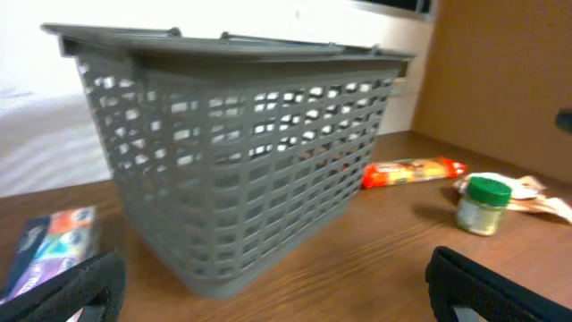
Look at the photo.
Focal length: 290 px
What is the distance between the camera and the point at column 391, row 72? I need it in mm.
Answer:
387
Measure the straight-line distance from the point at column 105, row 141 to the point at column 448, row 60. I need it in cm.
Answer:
101.0
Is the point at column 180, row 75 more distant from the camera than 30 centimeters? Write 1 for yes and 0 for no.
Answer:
0
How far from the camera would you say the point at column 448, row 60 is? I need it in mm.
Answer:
948
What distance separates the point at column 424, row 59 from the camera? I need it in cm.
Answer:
98.6
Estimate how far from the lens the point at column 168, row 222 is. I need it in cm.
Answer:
30.2
